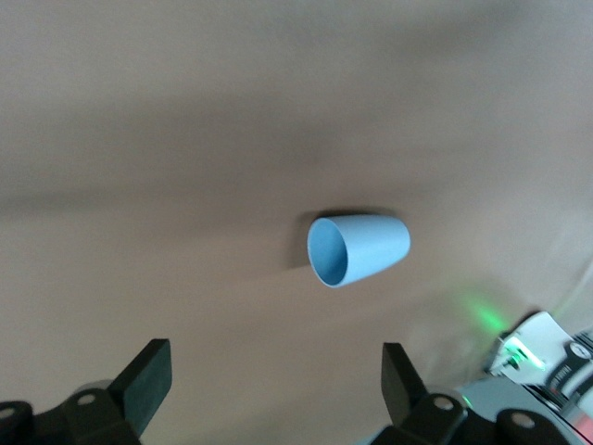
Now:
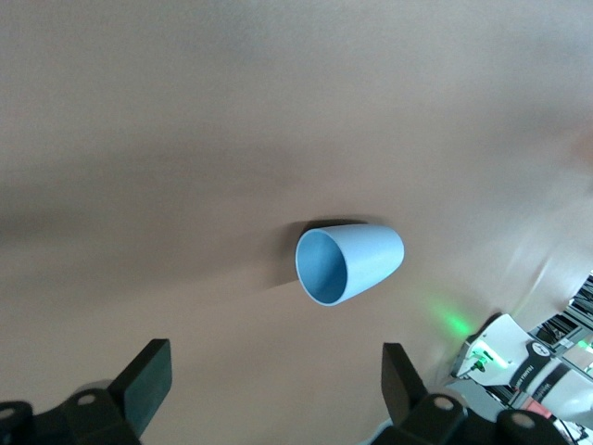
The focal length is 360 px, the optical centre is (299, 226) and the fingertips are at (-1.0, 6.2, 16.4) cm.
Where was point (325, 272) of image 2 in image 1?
[333, 257]
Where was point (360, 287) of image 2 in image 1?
[363, 273]
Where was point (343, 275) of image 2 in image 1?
[344, 261]
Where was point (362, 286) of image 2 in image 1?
[365, 271]
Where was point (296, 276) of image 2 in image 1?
[307, 260]
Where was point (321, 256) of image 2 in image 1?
[332, 243]
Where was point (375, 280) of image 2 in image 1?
[379, 267]
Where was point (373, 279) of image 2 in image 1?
[377, 266]
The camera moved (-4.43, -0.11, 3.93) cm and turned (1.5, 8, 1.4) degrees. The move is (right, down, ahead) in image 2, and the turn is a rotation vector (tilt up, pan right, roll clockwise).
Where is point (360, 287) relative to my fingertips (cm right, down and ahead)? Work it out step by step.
Same point in image 1: (363, 273)
Lens distortion: small
Without the rotation = (363, 273) rotated by (-1.5, -8, -1.4) degrees = (313, 281)
Parallax in x = 313 - 360 = -47 px
Pixels from centre = 313 - 299 = 14 px
Depth = (focal length · move right - pixels from centre · move ahead) / parallax = (360 · (-4.43) - 14 · 3.93) / (-47) = (-1594.8 - 55.02) / (-47) = -1649.82 / (-47) = 35.1 cm
Right of the camera = (x - centre x) · depth / focal length = (360 - 299) · 35.1 / 360 = 5.9 cm
Down from the camera = (y - centre y) · depth / focal length = (287 - 226) · 35.1 / 360 = 5.9 cm
From the fingertips = (right, down, depth) - fingertips = (5.9, 5.9, 35.1) - (-1.0, 6.2, 16.4) = (6.9, -0.3, 18.7) cm
Between the fingers? no
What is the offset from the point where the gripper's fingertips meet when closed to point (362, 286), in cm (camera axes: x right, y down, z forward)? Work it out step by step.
Same point in image 1: (365, 271)
Lens distortion: small
Without the rotation = (365, 271) rotated by (-1.5, -8, -1.4) degrees = (315, 279)
Parallax in x = 315 - 362 = -47 px
Pixels from centre = 315 - 299 = 16 px
Depth = (focal length · move right - pixels from centre · move ahead) / parallax = (360 · (-4.43) - 16 · 3.93) / (-47) = (-1594.8 - 62.88) / (-47) = -1657.68 / (-47) = 35.3 cm
Right of the camera = (x - centre x) · depth / focal length = (362 - 299) · 35.3 / 360 = 6.2 cm
Down from the camera = (y - centre y) · depth / focal length = (286 - 226) · 35.3 / 360 = 5.9 cm
From the fingertips = (right, down, depth) - fingertips = (6.2, 5.9, 35.3) - (-1.0, 6.2, 16.4) = (7.2, -0.3, 18.9) cm
Between the fingers? no
